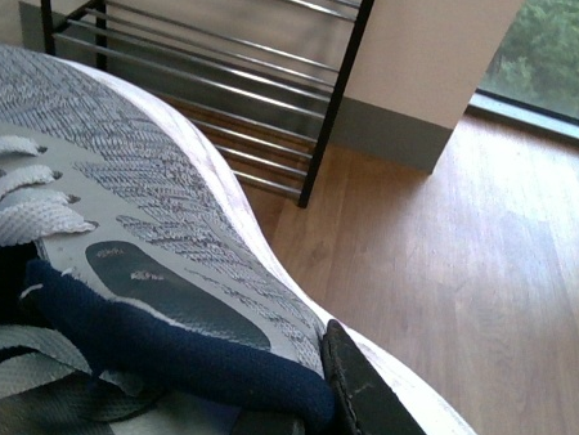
the point at x=131, y=193 distance to camera (centimetres) = 13
the point at x=551, y=166 camera depth (centimetres) = 131
camera depth of the point at x=277, y=330 (centimetres) = 8
camera depth of the point at x=521, y=70 (centimetres) = 130
the point at x=360, y=254 z distance from camera (centimetres) = 90
camera-nearest of the point at x=499, y=250 and the point at x=59, y=250 = point at x=59, y=250
the point at x=360, y=254 → the point at x=131, y=193 length (centimetres) = 79
distance the point at x=277, y=330 to the point at x=521, y=70 (centimetres) = 141
